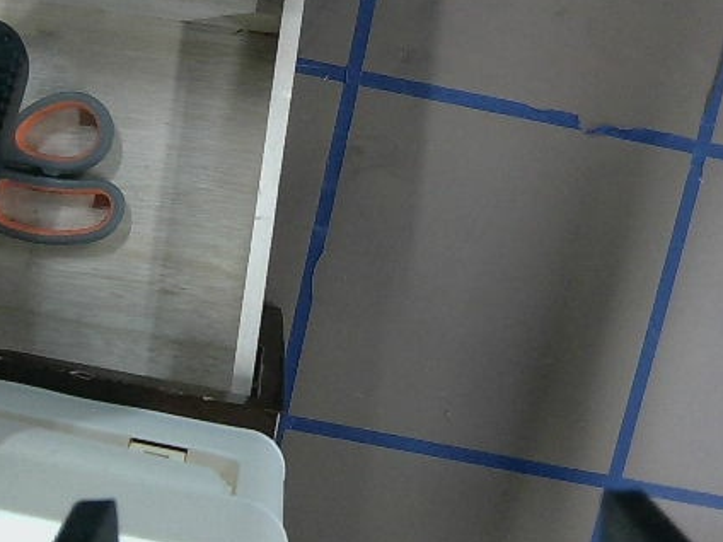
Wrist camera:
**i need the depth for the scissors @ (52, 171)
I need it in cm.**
39.1

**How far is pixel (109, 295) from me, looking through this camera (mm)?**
402

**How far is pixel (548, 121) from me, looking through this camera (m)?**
0.531

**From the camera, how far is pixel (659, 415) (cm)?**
57.5

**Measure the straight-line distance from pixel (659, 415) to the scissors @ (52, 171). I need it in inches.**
17.2

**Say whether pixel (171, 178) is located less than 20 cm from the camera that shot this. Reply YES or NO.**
NO

